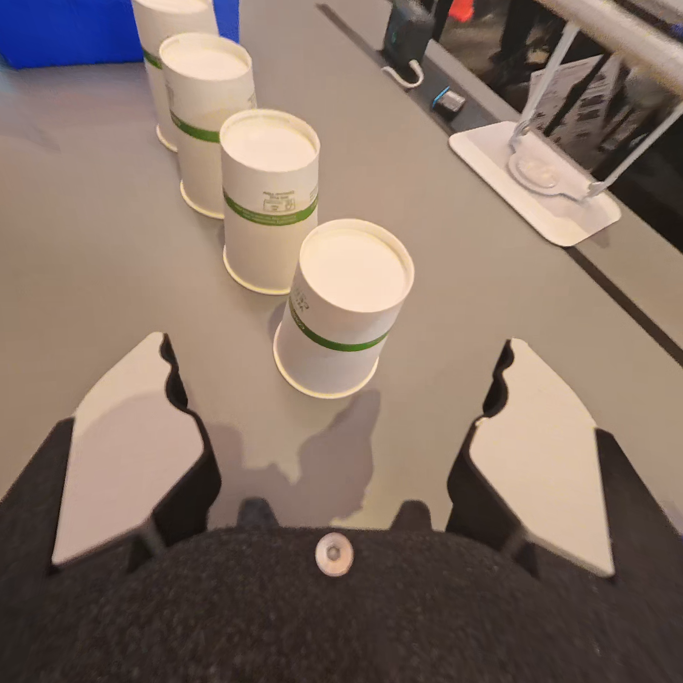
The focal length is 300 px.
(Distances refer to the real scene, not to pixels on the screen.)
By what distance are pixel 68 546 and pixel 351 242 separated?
0.160 metres

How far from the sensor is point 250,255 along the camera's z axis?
0.240 metres

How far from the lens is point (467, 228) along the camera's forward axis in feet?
1.195

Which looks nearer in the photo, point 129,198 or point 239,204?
point 239,204

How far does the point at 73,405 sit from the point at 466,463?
0.252 metres

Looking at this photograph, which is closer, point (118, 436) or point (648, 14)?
point (118, 436)

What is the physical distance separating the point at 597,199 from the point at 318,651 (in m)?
0.588

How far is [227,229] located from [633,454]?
0.396 m

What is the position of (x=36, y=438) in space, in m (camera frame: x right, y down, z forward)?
(-0.196, 0.062, 0.192)

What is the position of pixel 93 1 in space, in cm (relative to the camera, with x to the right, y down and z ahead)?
(-26.3, -36.2, 32.1)

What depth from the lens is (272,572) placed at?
0.046 meters

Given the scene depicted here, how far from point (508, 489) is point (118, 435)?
0.088m

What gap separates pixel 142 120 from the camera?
1.112ft

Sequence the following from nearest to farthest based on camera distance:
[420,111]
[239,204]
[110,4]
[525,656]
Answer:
[525,656], [239,204], [110,4], [420,111]

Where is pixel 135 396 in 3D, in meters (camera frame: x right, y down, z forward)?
(-0.057, 0.015, 0.083)

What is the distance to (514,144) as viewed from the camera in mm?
454

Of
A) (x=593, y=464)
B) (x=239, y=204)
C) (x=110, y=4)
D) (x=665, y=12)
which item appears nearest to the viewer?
(x=593, y=464)

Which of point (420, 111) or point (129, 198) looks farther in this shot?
point (420, 111)

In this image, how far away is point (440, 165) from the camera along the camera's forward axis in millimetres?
409

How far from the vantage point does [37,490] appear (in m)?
0.060

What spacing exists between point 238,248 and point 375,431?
0.180 meters

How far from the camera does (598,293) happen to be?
0.356m

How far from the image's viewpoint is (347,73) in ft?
1.543
